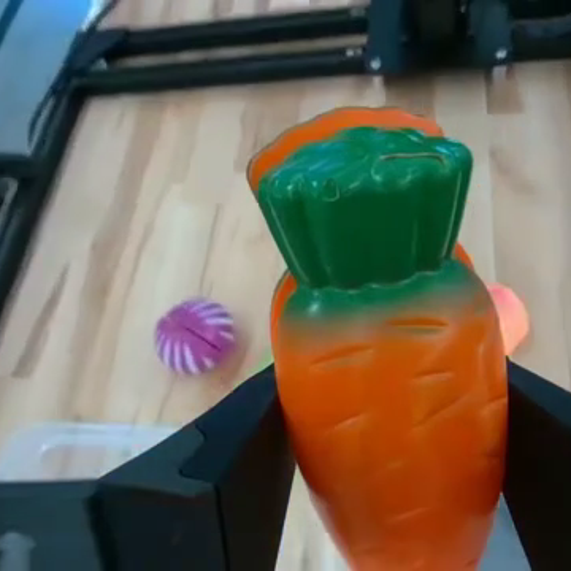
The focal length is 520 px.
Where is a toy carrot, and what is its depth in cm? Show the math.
Pixel: (386, 332)
Edges: (275, 357), (497, 326)
Size in the image = sqrt((497 - 275)^2 + (357 - 326)^2) = 224 px
Physical size ≈ 3.4 cm
Depth = focal length * physical size / size in the image = 520 * 3.4 / 224 = 7.9 cm
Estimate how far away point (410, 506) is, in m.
0.078
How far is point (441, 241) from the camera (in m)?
0.075
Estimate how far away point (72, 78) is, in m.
0.523
